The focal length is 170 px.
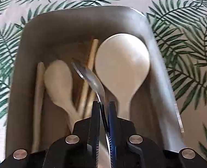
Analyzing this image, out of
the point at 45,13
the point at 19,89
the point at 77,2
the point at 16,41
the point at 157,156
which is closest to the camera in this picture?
the point at 157,156

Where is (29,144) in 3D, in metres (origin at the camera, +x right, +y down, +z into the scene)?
(-0.064, 0.054, 0.131)

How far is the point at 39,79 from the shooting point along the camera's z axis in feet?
0.545

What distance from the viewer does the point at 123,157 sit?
0.247ft

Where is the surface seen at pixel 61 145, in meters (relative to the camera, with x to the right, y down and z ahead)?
(-0.021, 0.031, 0.079)

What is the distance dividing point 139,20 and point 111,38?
3.5cm

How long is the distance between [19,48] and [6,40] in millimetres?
103

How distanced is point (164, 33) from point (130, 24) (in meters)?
0.072

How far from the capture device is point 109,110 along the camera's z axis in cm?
11.0

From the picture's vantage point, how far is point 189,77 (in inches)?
7.20

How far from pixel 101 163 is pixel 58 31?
0.458 feet

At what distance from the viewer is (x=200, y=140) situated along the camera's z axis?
14.9 centimetres

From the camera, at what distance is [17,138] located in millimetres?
111

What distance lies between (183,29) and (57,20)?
17.4cm

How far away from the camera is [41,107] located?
15.9cm

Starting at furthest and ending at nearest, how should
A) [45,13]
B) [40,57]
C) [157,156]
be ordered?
[40,57] > [45,13] > [157,156]

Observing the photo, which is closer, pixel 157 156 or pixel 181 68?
pixel 157 156

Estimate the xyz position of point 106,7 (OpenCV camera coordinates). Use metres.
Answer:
(0.003, -0.077, 0.157)

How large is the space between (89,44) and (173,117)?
0.404 feet

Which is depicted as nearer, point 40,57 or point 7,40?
point 40,57

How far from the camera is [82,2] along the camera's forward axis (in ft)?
0.803

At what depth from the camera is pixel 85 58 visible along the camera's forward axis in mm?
187

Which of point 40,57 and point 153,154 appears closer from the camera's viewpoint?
point 153,154
